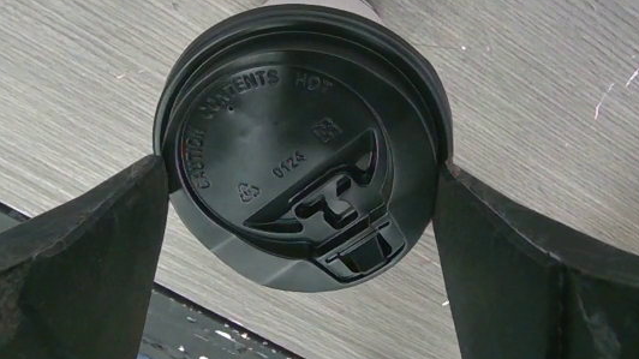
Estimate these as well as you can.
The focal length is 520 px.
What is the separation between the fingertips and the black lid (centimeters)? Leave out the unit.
1.3
